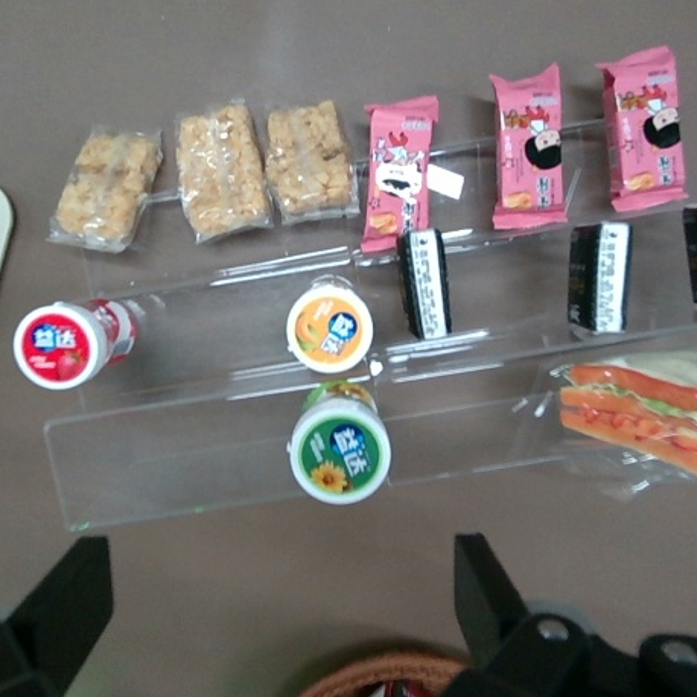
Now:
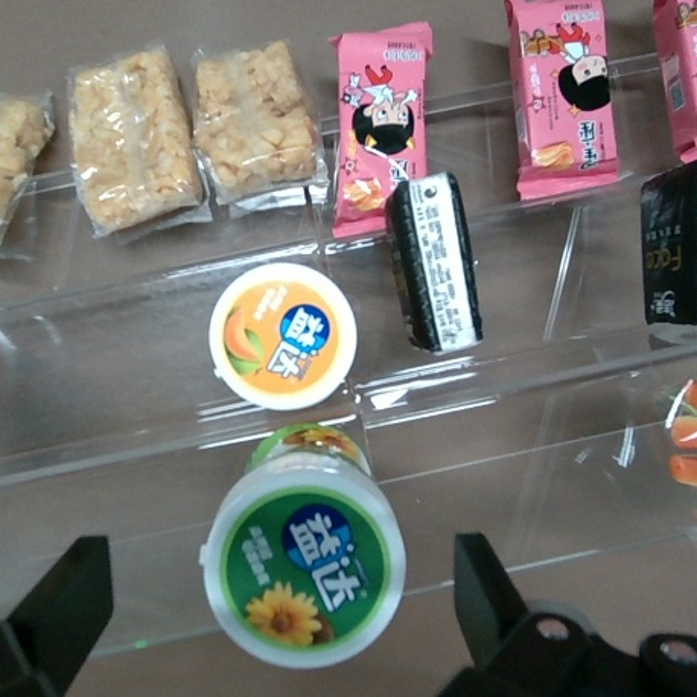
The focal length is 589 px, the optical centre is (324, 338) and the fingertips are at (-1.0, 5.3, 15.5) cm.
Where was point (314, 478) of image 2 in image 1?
[346, 411]
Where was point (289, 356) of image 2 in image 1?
[333, 342]
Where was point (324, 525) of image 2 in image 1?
[350, 434]
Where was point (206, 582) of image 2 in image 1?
[291, 460]
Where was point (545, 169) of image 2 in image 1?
[512, 209]
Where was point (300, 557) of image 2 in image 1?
[338, 449]
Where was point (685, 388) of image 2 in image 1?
[570, 370]
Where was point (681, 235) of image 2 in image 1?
[584, 271]
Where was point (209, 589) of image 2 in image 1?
[292, 464]
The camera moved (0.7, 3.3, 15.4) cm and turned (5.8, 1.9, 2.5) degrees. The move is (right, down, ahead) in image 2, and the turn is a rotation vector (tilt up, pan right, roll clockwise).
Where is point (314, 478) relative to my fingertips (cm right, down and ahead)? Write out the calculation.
In image 1: (346, 411)
Lens distortion: small, but the parallax is too slight for a reliable depth
Estimated depth ~ 15.8 cm
Right of the camera = (x - centre x) * depth / focal length = (314 - 324) * 15.8 / 589 = -0.3 cm
Down from the camera = (y - centre y) * depth / focal length = (478 - 338) * 15.8 / 589 = 3.8 cm
Offset = (right, down, depth) - fingertips = (-0.3, 3.8, 15.8) - (-1.0, 5.3, 15.5) = (0.7, -1.5, 0.3) cm
Is that point where the fingertips would close? maybe
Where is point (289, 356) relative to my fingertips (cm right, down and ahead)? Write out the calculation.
In image 1: (333, 342)
Lens distortion: small
Corrected for the turn = (333, 342) rotated by (-5.8, -1.9, -2.5) degrees = (315, 402)
Shift in y = 402 - 356 = 46 px
Pixels from centre = 402 - 338 = 64 px
Depth = (focal length * move down - pixels from centre * move ahead) / shift = (589 * 3.3 - 64 * 15.4) / 46 = (1943.7 - 985.6) / 46 = 958.1 / 46 = 20.8 cm
Right of the camera = (x - centre x) * depth / focal length = (289 - 324) * 20.8 / 589 = -1.2 cm
Down from the camera = (y - centre y) * depth / focal length = (356 - 338) * 20.8 / 589 = 0.6 cm
Offset = (right, down, depth) - fingertips = (-1.2, 0.6, 20.8) - (-1.0, 5.3, 15.5) = (-0.2, -4.7, 5.3) cm
Is that point where the fingertips would close? no
